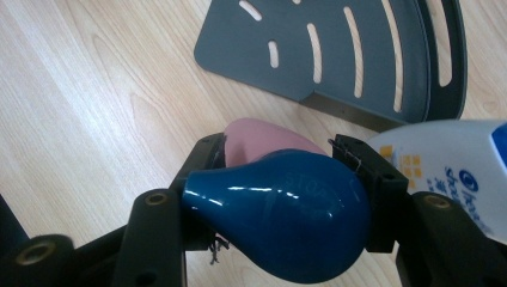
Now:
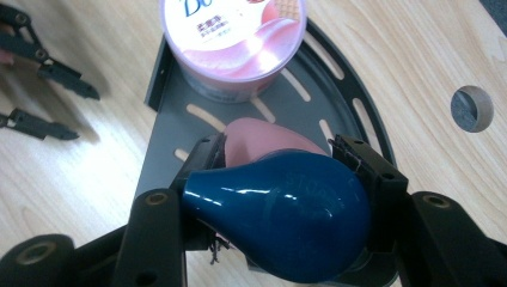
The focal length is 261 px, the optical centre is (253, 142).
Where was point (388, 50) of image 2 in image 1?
out of view
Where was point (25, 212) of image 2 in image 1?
[95, 39]
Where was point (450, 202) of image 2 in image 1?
on the gripper
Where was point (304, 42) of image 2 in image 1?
out of view
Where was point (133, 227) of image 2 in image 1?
on the gripper
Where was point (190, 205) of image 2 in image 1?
on the gripper
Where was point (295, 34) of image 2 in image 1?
out of view
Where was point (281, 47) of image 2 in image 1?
out of view
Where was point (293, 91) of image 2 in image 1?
out of view
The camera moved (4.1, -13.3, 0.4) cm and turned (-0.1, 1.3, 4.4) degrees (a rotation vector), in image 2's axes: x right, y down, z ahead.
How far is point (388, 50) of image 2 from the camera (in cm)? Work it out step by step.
Match in image 1: out of view, so can't triangulate
Estimated depth ≈ 26.2 cm
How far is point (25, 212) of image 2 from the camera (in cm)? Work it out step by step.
Match in image 1: (95, 39)
Lens distortion: small
With the camera's turn undone = (95, 39) rotated by (0.1, -1.3, -4.4) degrees = (79, 50)
Parallax in y = 50 − 212 = -162 px
Pixels from centre = 50 − 142 = -92 px
Depth = (focal length × move down − pixels from centre × move ahead) ÷ parallax = (261 × (-13.3) − (-92) × 0.4) ÷ (-162) = (-3471.3 − (-36.8)) ÷ (-162) = -3434.5 ÷ (-162) = 21.2 cm
